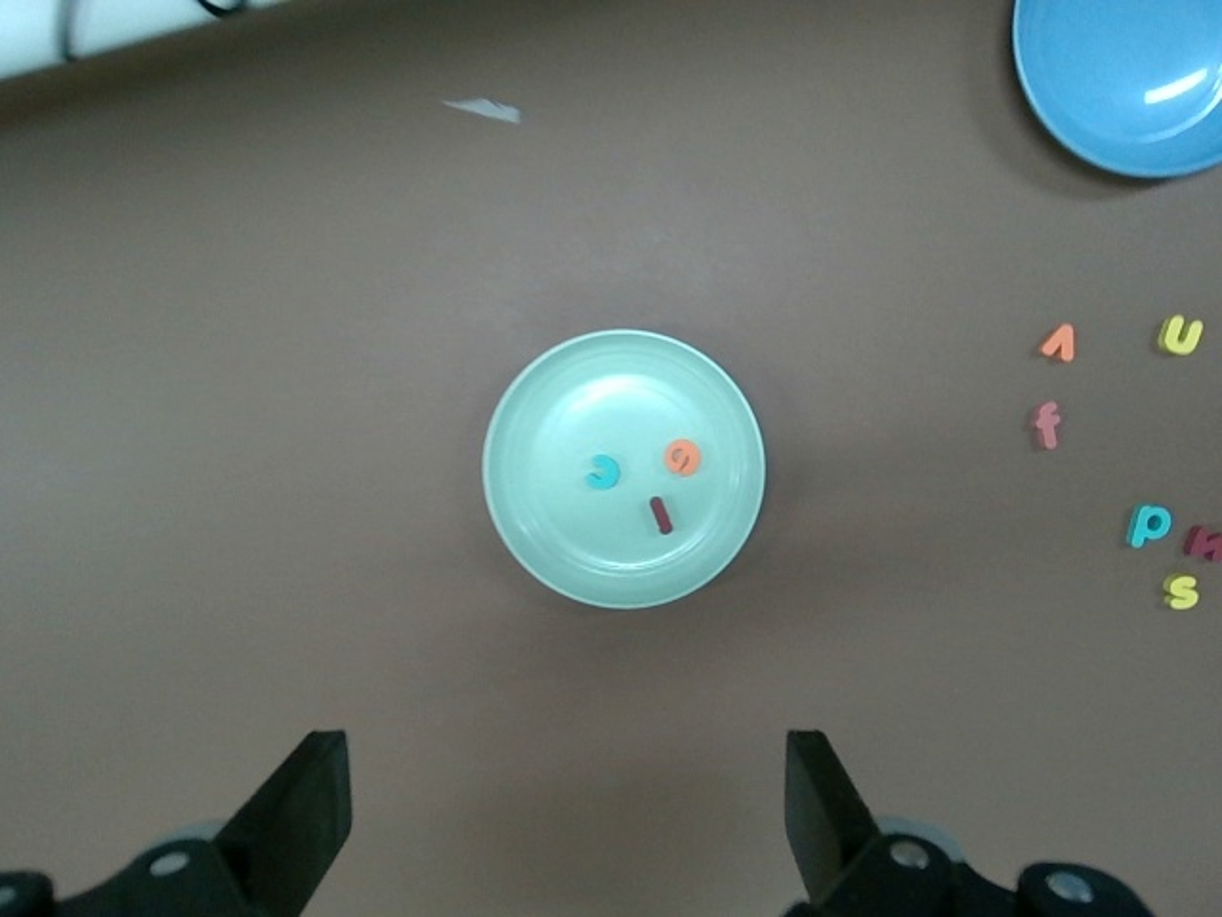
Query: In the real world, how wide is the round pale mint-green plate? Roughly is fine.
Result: 198mm
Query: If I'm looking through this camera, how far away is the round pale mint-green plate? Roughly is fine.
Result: 540mm
